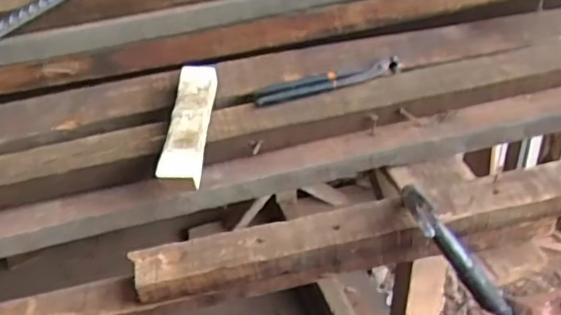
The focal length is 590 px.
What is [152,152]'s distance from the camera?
0.762 meters

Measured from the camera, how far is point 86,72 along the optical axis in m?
0.847

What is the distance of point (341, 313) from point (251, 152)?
0.739 meters

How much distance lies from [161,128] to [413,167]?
1.120 ft

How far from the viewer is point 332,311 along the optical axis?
139.9 cm

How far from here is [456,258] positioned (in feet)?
2.012

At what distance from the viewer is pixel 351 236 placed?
0.645 metres

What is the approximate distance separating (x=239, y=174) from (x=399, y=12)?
32.6 cm

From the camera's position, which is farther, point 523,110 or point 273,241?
point 523,110

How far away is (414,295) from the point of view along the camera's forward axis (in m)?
0.895

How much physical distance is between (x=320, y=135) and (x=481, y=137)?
0.215 metres

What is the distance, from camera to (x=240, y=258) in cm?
64.8

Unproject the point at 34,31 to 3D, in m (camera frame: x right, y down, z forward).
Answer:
(-0.366, -0.187, 0.882)

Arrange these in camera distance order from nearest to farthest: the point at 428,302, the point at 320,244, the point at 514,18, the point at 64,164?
1. the point at 320,244
2. the point at 64,164
3. the point at 514,18
4. the point at 428,302

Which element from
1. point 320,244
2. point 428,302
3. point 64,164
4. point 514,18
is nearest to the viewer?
point 320,244

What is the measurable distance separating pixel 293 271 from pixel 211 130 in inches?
8.68

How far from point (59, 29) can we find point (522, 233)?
27.77 inches

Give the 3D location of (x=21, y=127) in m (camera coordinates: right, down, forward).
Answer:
(-0.352, -0.040, 0.806)

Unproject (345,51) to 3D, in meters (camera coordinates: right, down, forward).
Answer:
(0.092, -0.150, 0.830)

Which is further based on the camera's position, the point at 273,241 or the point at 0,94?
the point at 0,94

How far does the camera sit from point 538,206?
0.650m

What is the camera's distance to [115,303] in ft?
2.168
